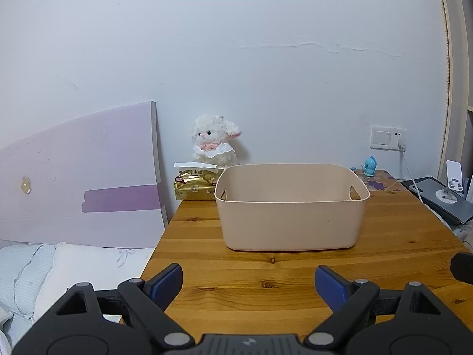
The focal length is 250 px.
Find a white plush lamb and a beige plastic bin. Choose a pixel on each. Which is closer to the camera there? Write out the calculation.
White plush lamb: pixel (214, 142), depth ≈ 71.4 cm
Beige plastic bin: pixel (290, 221), depth ≈ 40.6 cm
Compare the depths: 40.6 < 71.4
Answer: beige plastic bin
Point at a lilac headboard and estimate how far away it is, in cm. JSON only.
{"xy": [75, 178], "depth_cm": 77.9}
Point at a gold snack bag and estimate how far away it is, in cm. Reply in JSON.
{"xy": [194, 188], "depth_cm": 65.8}
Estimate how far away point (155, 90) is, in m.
0.728
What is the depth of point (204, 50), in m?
0.668
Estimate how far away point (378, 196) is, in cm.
64.9
